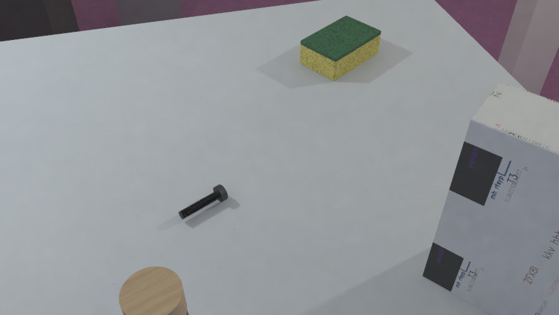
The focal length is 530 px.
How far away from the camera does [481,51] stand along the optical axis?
2.740ft

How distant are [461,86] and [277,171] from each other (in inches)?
12.46

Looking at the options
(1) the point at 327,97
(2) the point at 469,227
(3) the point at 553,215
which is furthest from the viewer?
(1) the point at 327,97

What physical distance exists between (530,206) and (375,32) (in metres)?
0.457

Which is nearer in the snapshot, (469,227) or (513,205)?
(513,205)

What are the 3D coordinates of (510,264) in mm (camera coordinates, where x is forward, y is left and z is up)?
(450, -194, -90)

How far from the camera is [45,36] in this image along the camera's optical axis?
87.3cm

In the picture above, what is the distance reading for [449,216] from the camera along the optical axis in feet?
1.517

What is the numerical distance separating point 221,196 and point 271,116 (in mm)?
167

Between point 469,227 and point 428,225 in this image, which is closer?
point 469,227

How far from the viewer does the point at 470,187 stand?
43.0 cm

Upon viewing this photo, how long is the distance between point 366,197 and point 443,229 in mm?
143

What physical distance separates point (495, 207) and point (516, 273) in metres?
0.069

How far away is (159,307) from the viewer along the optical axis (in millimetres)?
247

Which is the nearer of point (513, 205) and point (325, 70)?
point (513, 205)

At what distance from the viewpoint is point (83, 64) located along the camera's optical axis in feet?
2.668

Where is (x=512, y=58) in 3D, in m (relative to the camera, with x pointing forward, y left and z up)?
(1.799, -0.786, 0.333)

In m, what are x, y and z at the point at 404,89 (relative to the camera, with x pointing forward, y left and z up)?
(0.763, -0.179, 0.098)

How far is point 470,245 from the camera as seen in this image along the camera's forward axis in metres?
0.467

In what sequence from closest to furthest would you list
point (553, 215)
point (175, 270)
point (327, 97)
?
point (553, 215), point (175, 270), point (327, 97)

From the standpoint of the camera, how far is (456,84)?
771 mm

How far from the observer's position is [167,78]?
2.574 feet

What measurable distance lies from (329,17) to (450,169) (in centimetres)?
39.2
